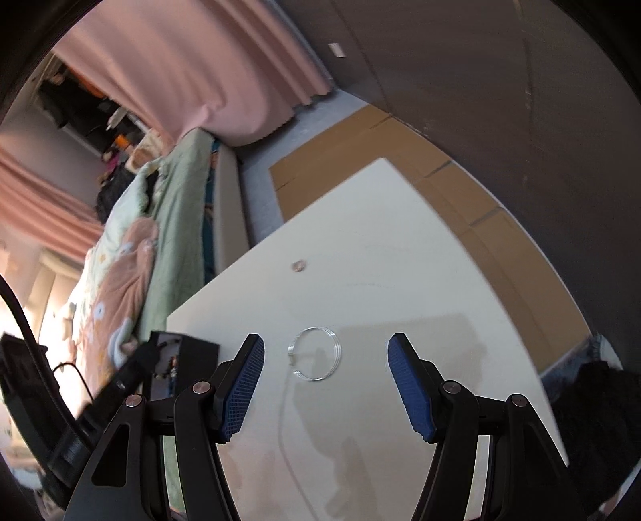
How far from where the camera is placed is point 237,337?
0.906 ft

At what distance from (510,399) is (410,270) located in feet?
0.482

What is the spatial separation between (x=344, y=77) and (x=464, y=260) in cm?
140.1

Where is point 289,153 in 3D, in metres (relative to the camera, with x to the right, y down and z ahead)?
(-0.190, -0.671, 1.222)

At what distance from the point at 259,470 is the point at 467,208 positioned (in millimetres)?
769

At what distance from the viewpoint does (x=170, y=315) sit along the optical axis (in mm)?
378

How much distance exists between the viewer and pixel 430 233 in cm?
20.0

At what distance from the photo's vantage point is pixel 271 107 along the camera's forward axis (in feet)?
3.815

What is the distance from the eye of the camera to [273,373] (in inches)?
9.11

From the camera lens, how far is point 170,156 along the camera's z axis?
1.004 metres

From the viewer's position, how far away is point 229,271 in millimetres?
330

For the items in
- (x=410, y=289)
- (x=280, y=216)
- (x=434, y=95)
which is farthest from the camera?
(x=280, y=216)

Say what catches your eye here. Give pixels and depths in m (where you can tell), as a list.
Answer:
- ring (299, 265)
- bangle (315, 353)
- box (180, 361): 0.231 m

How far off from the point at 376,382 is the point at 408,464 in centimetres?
7.5

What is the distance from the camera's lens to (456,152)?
0.652 m

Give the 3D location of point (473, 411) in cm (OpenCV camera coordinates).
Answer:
(4.9, 4.4, 6.1)

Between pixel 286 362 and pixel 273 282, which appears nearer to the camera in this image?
pixel 286 362

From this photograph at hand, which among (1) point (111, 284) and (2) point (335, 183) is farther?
(2) point (335, 183)
